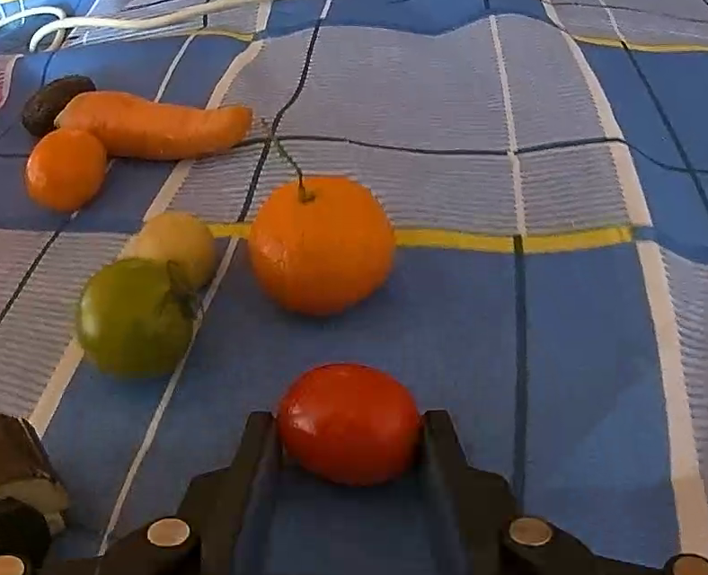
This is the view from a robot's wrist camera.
Prompt: What is the depth value of the spot at (320, 424) (centimetres)? Digits only.
Response: 10.9

Prompt: closest to cam between the spot at (95, 26) and the spot at (457, 482)?
Response: spot at (457, 482)

Prompt: What distance separates the spot at (513, 95) from the camera (centimetres)? Digits only.
Response: 21.8

Prompt: what is distance of the spot at (294, 87) to the camera
Report lengths in centimetres. Digits only.
Response: 24.3

Prompt: Camera-to-spot at (650, 94) range (centimetres)? Digits only.
Response: 21.9

Prompt: How far away does the spot at (500, 508) sit from the point where this was shot (centimetres)? Digits only.
Response: 8.6

Prompt: Measure the straight-line distance from the spot at (500, 508) to the spot at (95, 26). Report lengths in centimetres. Digits only.
Response: 33.3

